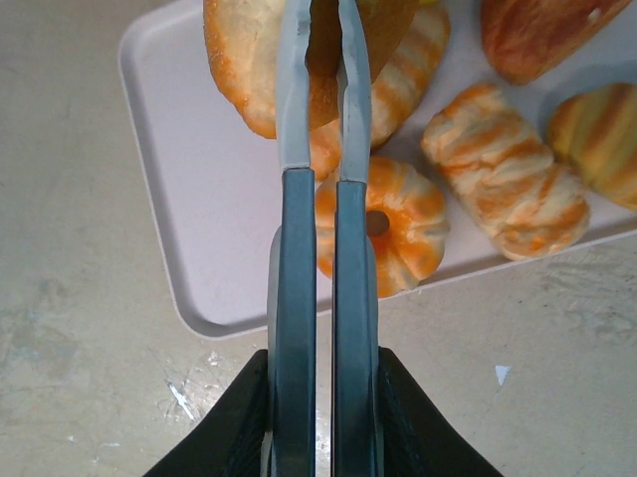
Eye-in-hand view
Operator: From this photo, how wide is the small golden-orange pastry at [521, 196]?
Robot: 5.7 centimeters
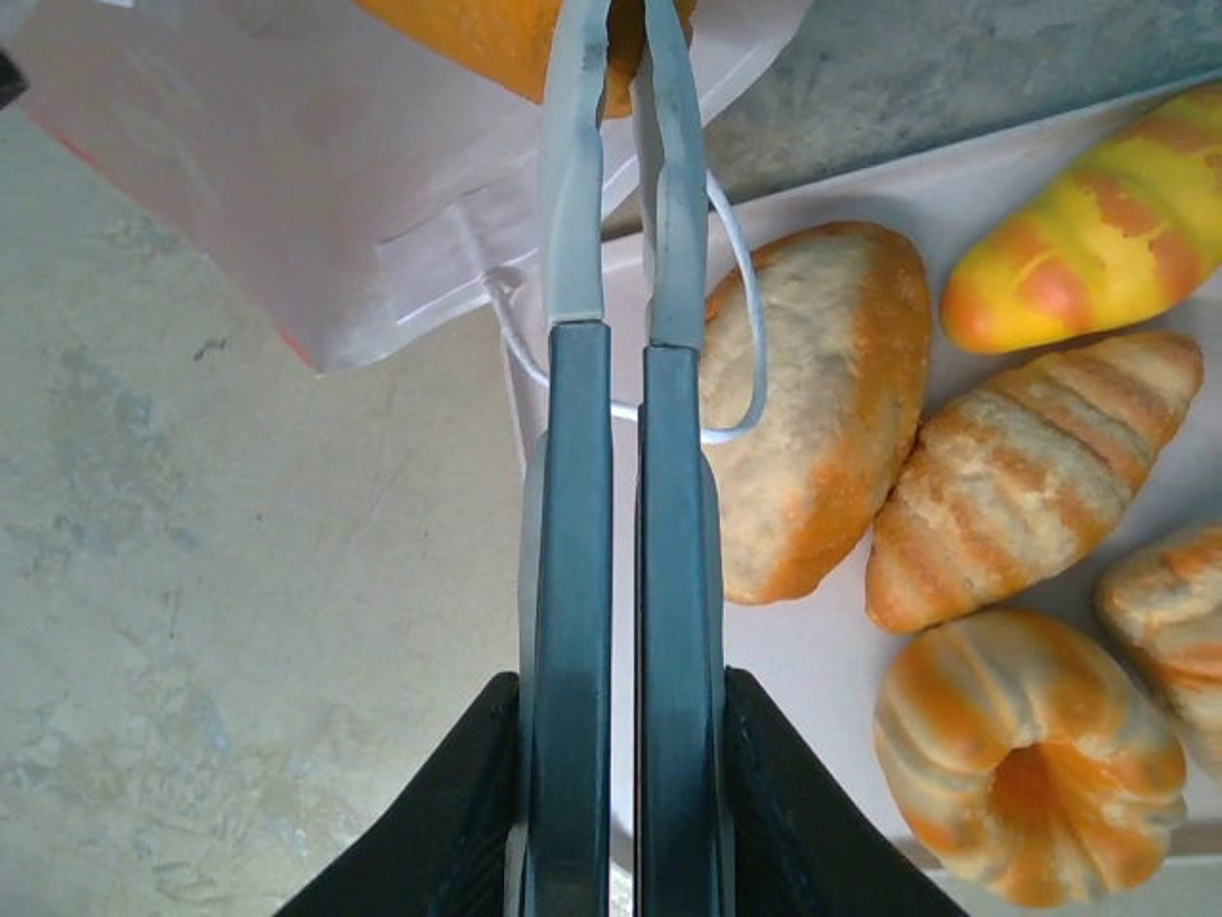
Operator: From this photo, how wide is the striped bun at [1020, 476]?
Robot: 6.7 centimeters
